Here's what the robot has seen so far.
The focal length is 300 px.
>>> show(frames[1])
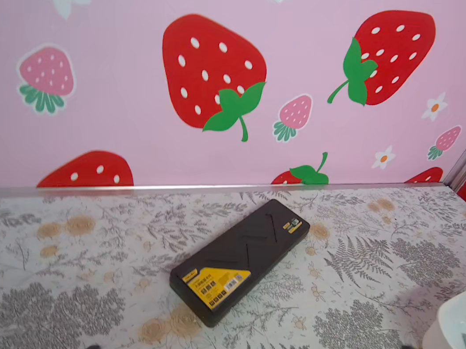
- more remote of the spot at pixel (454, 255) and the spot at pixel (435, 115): The spot at pixel (435, 115).
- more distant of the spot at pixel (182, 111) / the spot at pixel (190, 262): The spot at pixel (182, 111).
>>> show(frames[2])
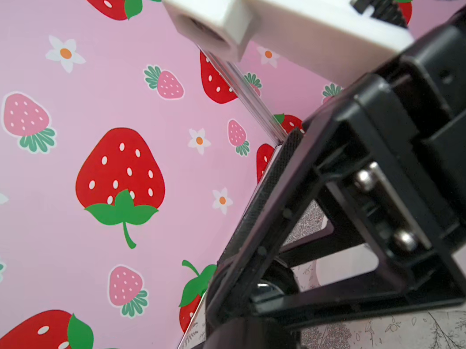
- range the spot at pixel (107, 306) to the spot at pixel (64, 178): 23.1 cm.
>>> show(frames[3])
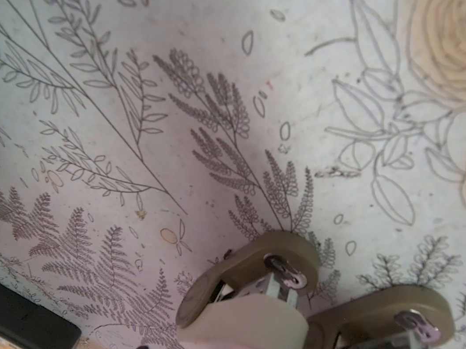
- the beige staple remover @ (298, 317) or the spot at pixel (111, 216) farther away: The spot at pixel (111, 216).
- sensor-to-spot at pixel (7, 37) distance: 10.5 cm.
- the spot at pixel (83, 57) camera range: 9.9 cm.
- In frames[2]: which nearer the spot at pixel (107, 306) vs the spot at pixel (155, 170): The spot at pixel (107, 306).
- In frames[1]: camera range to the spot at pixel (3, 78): 44.2 cm.
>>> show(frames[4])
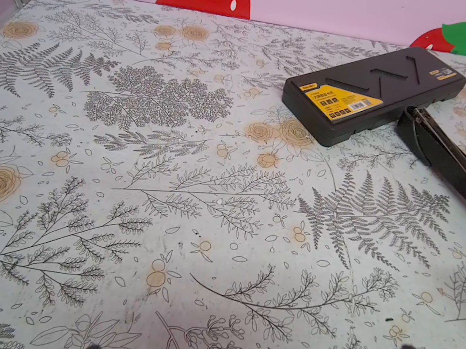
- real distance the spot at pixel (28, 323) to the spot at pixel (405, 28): 61.8 cm.
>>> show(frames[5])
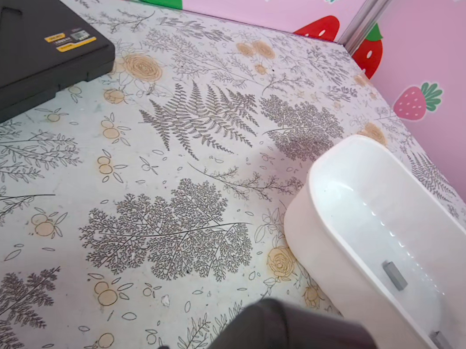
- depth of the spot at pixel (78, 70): 27.1 cm.
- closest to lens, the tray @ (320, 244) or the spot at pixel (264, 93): The tray @ (320, 244).
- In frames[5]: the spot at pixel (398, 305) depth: 20.0 cm.
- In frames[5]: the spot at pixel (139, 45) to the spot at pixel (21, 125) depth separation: 11.3 cm.
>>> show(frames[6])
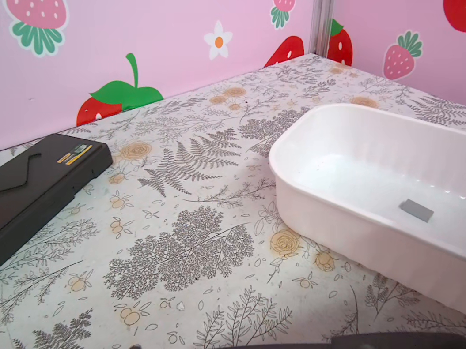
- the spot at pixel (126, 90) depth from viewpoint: 52.8 cm.
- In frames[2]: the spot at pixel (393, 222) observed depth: 9.0 cm.
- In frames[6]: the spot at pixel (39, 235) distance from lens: 30.2 cm.
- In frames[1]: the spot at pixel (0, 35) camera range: 41.5 cm.
